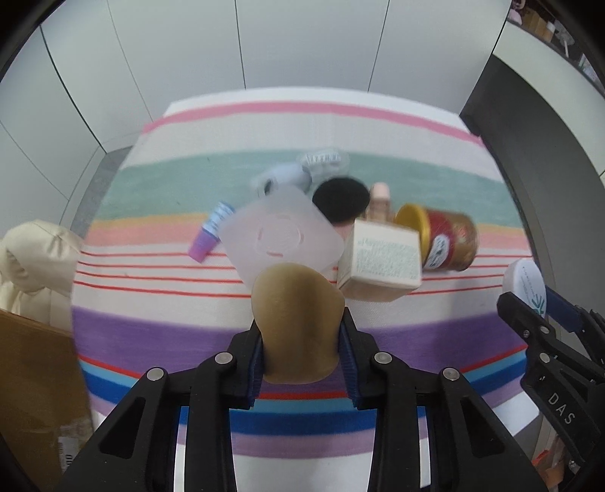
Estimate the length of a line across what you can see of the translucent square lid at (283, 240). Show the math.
Physical size ≈ 8.2 cm
Endpoints: (236, 269), (324, 216)
Size in pixels = √((324 − 236)² + (269 − 216)²) = 103 px
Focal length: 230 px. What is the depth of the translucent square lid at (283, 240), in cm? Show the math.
Depth = focal length × physical size ÷ size in pixels = 230 × 8.2 ÷ 103 = 18.3 cm
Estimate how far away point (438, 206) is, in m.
0.221
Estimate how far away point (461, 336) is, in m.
0.173
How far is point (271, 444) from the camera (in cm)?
13.8
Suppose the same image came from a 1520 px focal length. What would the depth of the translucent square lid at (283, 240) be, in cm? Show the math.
Depth = focal length × physical size ÷ size in pixels = 1520 × 8.2 ÷ 103 = 121.0 cm
